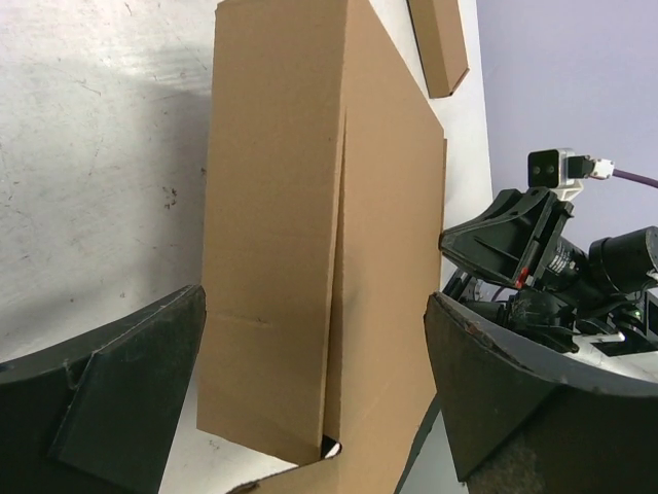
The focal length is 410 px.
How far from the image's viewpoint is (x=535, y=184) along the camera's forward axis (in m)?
0.43

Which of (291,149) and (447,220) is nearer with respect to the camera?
(291,149)

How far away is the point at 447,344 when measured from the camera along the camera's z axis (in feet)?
0.39

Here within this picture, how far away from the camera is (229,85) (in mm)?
154

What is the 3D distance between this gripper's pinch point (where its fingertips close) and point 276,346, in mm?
23

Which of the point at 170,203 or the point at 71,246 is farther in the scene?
the point at 170,203

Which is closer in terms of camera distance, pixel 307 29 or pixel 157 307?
pixel 157 307

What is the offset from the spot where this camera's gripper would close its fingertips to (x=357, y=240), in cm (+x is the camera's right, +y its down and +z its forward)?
(1.7, -2.2, 1.2)

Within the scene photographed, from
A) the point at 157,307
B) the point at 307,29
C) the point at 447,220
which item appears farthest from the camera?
the point at 447,220

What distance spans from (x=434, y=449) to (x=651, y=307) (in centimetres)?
30.6

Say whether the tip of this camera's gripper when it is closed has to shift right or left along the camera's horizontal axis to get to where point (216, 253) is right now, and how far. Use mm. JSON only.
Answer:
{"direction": "left", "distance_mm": 38}

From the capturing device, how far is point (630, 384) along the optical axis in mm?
67

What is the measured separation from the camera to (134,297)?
0.20 meters

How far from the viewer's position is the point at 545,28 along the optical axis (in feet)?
2.12

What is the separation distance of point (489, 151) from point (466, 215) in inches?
8.21

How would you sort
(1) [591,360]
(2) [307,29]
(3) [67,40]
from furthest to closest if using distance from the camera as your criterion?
(1) [591,360] → (3) [67,40] → (2) [307,29]

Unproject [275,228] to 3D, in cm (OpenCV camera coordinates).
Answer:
(-1.9, -0.8, 14.9)

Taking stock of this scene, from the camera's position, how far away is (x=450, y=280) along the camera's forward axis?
23.45 inches

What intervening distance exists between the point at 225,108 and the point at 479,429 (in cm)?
13.6

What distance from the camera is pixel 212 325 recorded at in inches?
6.32

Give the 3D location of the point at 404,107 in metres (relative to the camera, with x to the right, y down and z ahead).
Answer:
(0.044, -0.081, 0.226)

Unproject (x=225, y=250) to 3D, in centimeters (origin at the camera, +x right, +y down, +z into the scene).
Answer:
(-3.9, 0.0, 15.7)

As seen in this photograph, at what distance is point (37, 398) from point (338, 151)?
0.11 m

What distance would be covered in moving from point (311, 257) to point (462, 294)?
1.721ft

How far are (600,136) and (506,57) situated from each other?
0.679ft

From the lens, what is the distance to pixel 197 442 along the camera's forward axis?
23.9cm

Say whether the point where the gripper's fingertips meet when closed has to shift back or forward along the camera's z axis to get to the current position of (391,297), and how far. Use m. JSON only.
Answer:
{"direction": "forward", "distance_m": 0.068}
